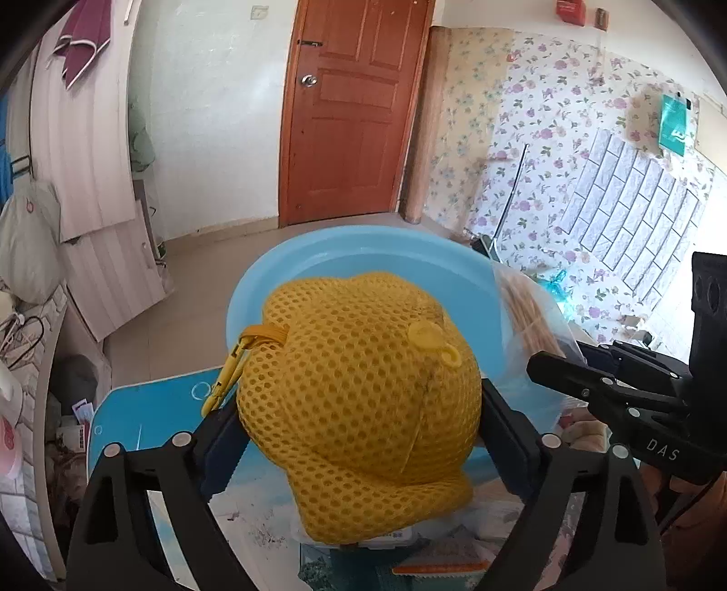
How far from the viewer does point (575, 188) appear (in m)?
0.94

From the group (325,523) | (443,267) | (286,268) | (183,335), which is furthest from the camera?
(183,335)

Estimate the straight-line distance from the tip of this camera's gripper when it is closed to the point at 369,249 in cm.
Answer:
17.3

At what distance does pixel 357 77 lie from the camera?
3.860 ft

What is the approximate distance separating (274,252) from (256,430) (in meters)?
0.17

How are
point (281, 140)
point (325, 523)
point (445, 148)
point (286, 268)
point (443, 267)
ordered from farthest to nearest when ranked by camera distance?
1. point (445, 148)
2. point (281, 140)
3. point (443, 267)
4. point (286, 268)
5. point (325, 523)

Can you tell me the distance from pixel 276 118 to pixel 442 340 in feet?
4.90

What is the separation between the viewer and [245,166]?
4.007ft

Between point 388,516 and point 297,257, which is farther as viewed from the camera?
point 297,257

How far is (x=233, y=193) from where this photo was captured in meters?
1.28

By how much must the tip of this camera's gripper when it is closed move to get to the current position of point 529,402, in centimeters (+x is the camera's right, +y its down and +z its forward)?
(9.5, 2.3, 0.4)

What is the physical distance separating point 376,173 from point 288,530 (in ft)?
6.07

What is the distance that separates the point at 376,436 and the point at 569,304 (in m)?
1.36

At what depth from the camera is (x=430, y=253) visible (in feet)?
0.92

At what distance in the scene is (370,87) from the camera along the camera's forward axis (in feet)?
4.12

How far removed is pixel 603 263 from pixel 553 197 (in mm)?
401

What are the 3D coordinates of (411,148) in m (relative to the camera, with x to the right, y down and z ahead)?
(0.312, -1.036, 1.654)

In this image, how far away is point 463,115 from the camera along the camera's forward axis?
1304mm

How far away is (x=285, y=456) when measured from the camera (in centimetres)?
7.2

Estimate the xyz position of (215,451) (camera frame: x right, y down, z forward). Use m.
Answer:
(-0.044, 0.043, 0.065)

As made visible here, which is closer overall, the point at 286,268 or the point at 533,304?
the point at 533,304

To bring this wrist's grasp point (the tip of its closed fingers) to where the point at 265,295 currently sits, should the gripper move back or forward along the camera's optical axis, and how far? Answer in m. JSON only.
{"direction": "forward", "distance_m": 0.066}

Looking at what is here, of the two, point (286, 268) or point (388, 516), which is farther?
point (286, 268)

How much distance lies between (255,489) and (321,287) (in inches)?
6.20

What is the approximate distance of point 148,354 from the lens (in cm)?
77.2

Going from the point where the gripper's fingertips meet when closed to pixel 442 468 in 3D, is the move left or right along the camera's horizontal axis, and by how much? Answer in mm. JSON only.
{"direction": "right", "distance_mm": 25}

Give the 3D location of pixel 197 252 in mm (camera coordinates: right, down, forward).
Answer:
(-887, -271, 1272)
